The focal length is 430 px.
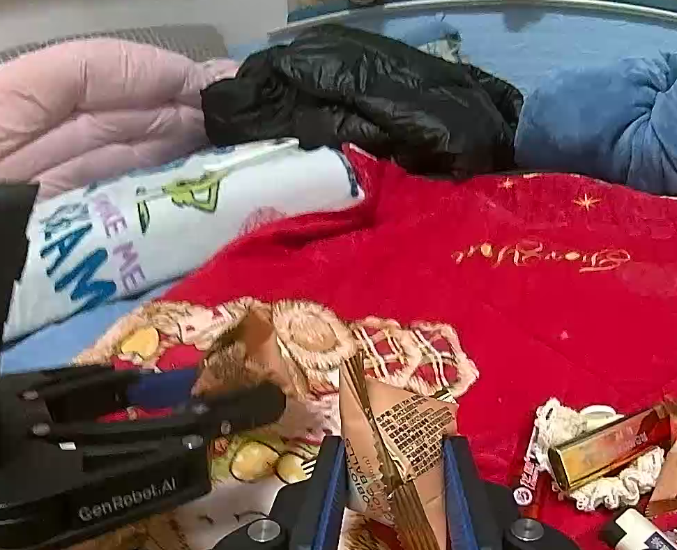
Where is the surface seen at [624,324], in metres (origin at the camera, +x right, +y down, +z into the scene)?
(0.212, 0.031, 0.268)

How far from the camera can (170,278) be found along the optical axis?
1.498 feet

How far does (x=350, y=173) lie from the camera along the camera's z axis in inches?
20.70

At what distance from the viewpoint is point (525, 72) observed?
1.055 m

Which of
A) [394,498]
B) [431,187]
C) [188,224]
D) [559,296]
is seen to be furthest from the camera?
[431,187]

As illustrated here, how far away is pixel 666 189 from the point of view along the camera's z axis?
52.3 centimetres

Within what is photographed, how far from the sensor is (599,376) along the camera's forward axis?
223 millimetres

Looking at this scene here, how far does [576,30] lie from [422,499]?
4.219 ft

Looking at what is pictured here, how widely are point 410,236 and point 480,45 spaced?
945mm

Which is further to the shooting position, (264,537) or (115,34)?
(115,34)

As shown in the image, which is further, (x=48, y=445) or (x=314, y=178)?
(x=314, y=178)

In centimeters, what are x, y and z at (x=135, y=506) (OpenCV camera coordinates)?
(-6.1, 6.3, 10.0)

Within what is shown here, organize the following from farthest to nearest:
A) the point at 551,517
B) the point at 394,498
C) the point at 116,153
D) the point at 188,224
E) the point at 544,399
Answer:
the point at 116,153 > the point at 188,224 > the point at 544,399 > the point at 551,517 > the point at 394,498

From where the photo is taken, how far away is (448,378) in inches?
9.81

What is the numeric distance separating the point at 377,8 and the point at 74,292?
120.2cm

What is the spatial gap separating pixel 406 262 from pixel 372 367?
0.530 feet

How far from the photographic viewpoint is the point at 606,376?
0.222 m

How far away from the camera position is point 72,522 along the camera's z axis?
0.086 meters

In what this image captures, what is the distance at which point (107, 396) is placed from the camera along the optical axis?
6.88 inches

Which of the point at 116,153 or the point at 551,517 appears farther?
the point at 116,153

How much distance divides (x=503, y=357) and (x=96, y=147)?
1050 mm

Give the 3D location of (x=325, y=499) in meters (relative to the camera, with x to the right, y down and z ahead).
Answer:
(-0.004, 0.049, 0.085)

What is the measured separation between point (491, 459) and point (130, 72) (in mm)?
1112
